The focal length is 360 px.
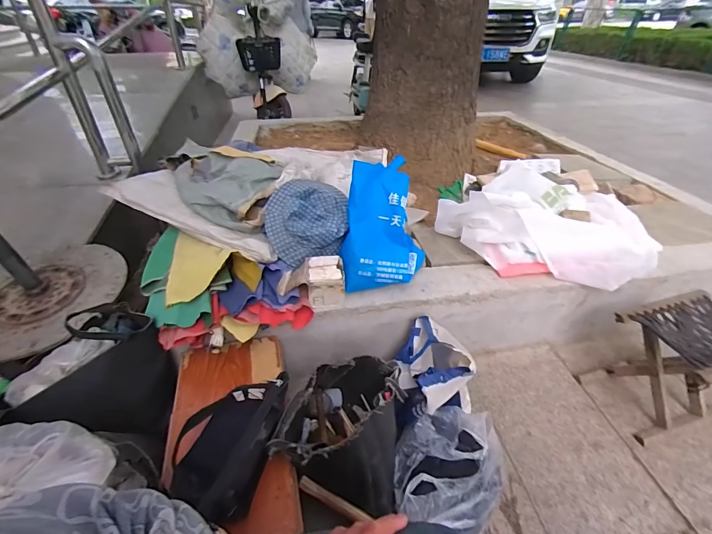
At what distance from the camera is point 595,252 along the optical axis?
1.06m

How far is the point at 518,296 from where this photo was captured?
3.480ft

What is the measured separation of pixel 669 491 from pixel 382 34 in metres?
1.71

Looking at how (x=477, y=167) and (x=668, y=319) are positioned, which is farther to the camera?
(x=477, y=167)

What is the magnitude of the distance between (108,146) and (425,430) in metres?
2.00

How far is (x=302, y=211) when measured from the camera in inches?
41.29

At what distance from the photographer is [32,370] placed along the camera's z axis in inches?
35.89

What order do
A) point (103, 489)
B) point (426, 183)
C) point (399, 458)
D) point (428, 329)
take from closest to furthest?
point (103, 489)
point (399, 458)
point (428, 329)
point (426, 183)

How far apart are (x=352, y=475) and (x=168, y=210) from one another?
3.341 feet

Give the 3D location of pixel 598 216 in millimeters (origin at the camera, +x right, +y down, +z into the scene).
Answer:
(777, -160, 1150)

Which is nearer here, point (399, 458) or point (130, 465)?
point (130, 465)

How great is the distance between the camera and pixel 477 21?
1435 millimetres

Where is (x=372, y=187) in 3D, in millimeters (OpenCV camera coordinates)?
(44, -211, 957)

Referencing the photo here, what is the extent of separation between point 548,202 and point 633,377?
0.58 meters

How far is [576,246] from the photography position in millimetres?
1077

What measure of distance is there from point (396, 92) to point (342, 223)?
0.83 meters

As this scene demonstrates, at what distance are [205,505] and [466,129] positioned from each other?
5.415 feet

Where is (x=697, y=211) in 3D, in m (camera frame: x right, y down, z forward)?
(1.353, -0.219, 1.423)

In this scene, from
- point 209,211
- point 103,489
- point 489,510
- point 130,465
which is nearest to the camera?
point 103,489

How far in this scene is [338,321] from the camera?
1013 millimetres

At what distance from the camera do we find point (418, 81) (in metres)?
1.52

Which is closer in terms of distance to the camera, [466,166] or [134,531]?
[134,531]

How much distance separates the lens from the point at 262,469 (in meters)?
0.68
